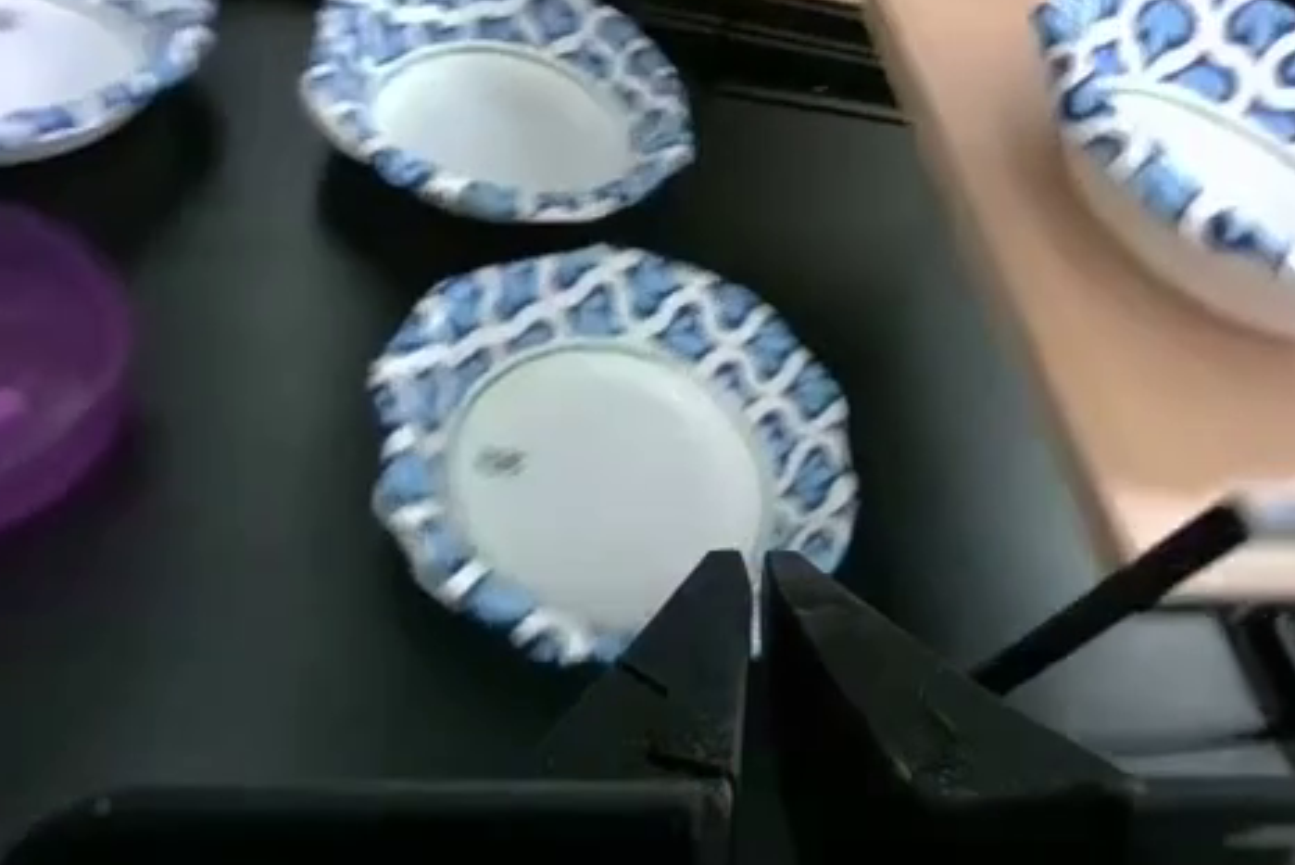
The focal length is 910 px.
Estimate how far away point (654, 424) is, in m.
0.378
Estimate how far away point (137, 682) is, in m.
0.273
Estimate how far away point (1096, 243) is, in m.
0.293
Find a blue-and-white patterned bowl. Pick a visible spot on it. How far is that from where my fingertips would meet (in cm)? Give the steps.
Where the fingertips would meet: at (771, 604), depth: about 10.9 cm
Blue-and-white patterned bowl: at (487, 87), depth: about 46.8 cm
Ahead = object depth - fingertip depth = 46.8 - 10.9 = 35.9 cm
Right of the fingertips: about -11.2 cm
Down from the fingertips: about -20.6 cm
Distance = sqrt(ahead^2 + right^2 + down^2) = sqrt(35.9^2 + (-11.2)^2 + (-20.6)^2) = 42.9 cm
